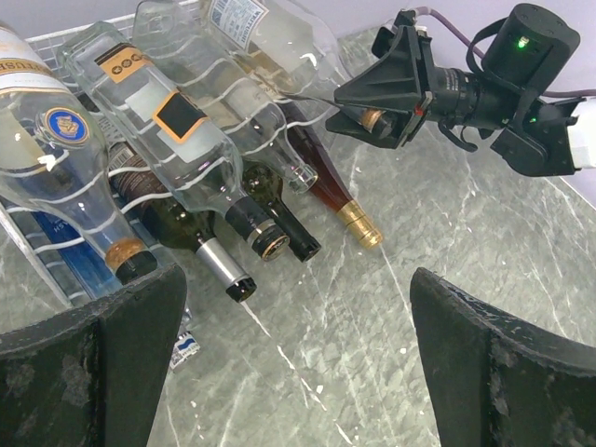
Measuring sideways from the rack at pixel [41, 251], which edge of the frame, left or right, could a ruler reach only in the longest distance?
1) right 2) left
1
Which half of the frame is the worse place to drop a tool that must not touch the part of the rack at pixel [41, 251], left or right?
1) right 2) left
2
